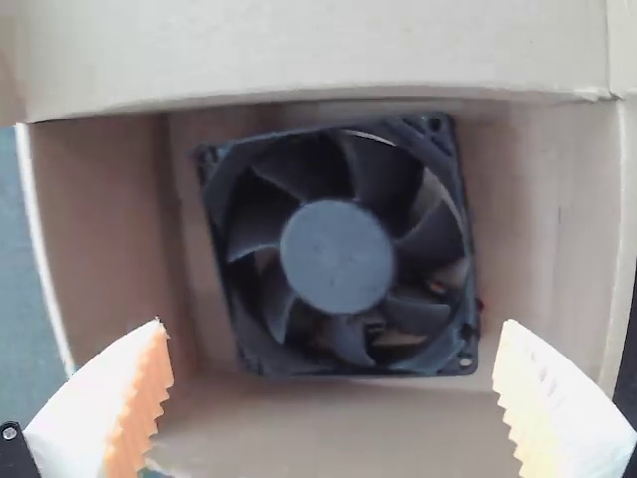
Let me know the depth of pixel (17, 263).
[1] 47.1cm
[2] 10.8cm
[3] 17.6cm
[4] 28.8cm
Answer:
[4]
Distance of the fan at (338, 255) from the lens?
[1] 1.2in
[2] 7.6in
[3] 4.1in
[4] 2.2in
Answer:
[2]
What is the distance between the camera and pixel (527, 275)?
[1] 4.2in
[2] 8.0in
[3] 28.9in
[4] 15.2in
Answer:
[2]
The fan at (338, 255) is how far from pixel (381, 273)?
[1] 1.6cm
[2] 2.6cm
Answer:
[1]
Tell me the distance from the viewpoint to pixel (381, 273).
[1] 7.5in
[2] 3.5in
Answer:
[1]
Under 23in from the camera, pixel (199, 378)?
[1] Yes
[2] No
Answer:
[1]
